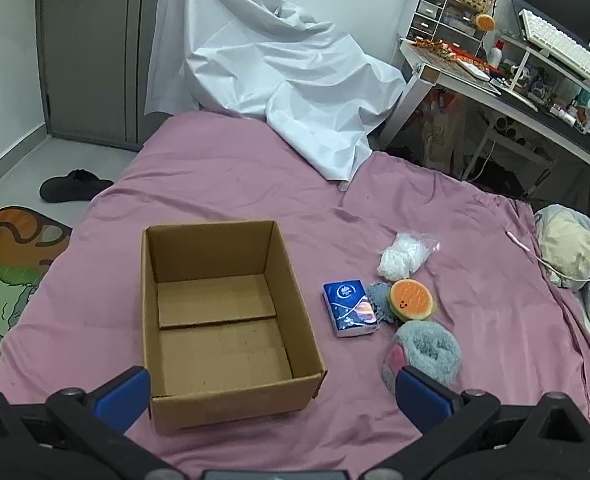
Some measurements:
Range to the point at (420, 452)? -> 0.062 m
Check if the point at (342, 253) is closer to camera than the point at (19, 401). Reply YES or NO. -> NO
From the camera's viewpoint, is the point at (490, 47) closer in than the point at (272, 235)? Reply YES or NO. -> NO
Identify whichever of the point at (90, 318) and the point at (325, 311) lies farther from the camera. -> The point at (325, 311)
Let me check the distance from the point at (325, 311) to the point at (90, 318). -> 0.300 m
